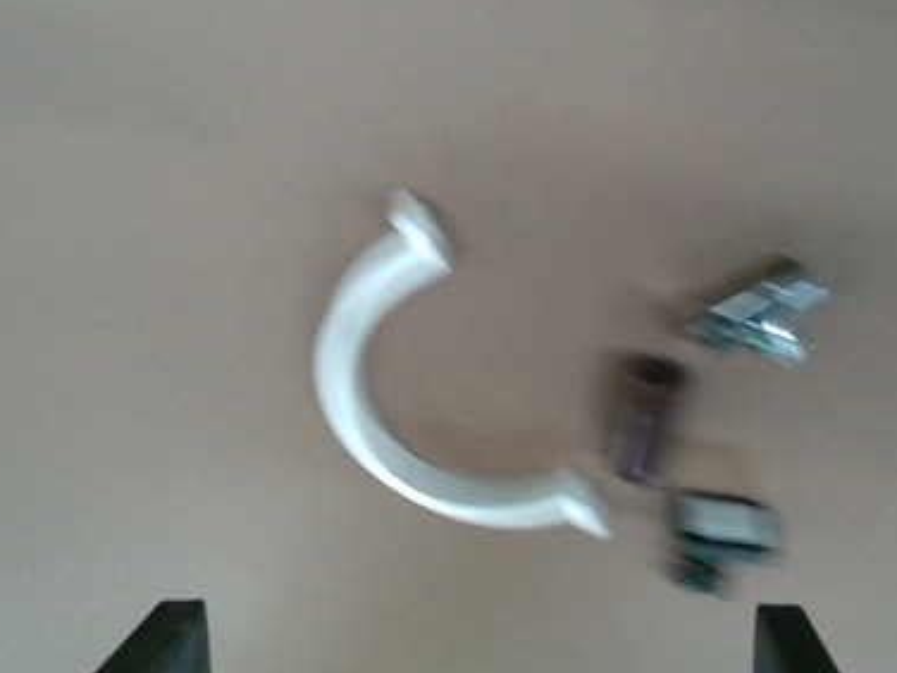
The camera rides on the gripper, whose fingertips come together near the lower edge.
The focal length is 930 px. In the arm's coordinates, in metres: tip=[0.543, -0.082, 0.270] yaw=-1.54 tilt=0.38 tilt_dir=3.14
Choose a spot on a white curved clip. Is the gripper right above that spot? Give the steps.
White curved clip: at (413, 258)
Spot straight below the gripper: (519, 162)
Offset right in the picture: about -0.048 m
Offset up in the picture: about -0.040 m
Picture right, in the arm's axes = (cos(yaw), sin(yaw)) = (cos(-1.54), sin(-1.54)) = (0.031, -1.000)
Picture up, in the arm's axes = (-sin(yaw), cos(yaw)) = (1.000, 0.031)
Move = offset right * picture right + offset up * picture up = -0.048 * (0.031, -1.000) + (-0.040) * (1.000, 0.031) = (-0.041, 0.047) m
New position = tip + move = (0.543, -0.082) + (-0.041, 0.047) = (0.502, -0.035) m
Length of the move = sqrt((-0.041)^2 + 0.047^2) = 0.062 m
Lined up (within 0.02 m)? 0.062 >= 0.02, so no
